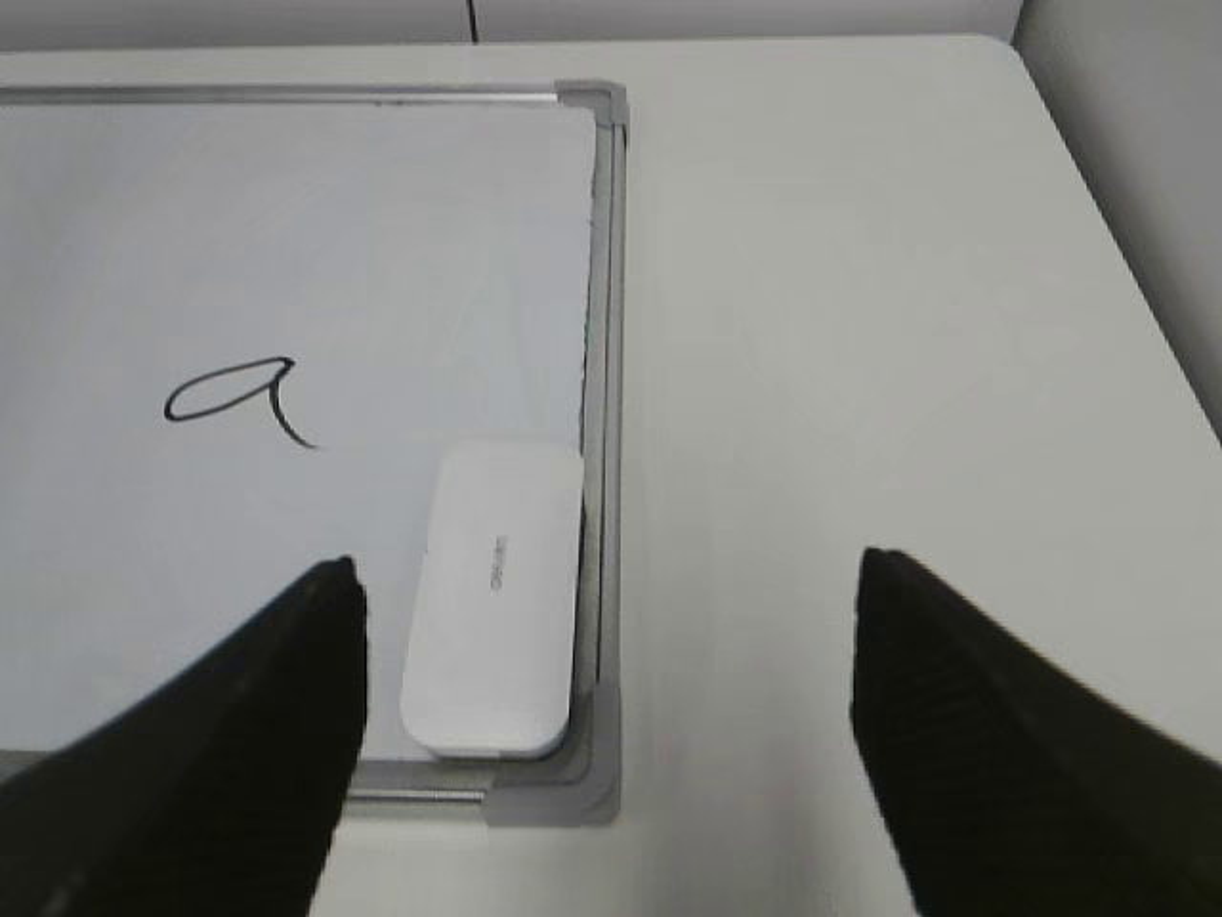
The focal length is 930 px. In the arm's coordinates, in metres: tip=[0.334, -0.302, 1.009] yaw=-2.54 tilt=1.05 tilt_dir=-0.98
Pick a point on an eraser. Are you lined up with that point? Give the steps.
Eraser: at (497, 598)
Going straight down, the gripper lands at: (590, 913)
Error right in the image: about -0.034 m
Error up in the image: about 0.102 m
Image right, in the arm's axes = (cos(yaw), sin(yaw)) = (cos(-2.54), sin(-2.54)) = (-0.824, -0.566)
Image up, in the arm's axes = (-sin(yaw), cos(yaw)) = (0.566, -0.824)
Move = error right * image right + error up * image up = -0.034 * (-0.824, -0.566) + 0.102 * (0.566, -0.824) = (0.086, -0.065) m
New position = tip + move = (0.334, -0.302) + (0.086, -0.065) = (0.420, -0.367) m
Distance to move = sqrt(0.086^2 + (-0.065)^2) = 0.108 m
Lined up (within 0.02 m)? 0.108 >= 0.02, so no
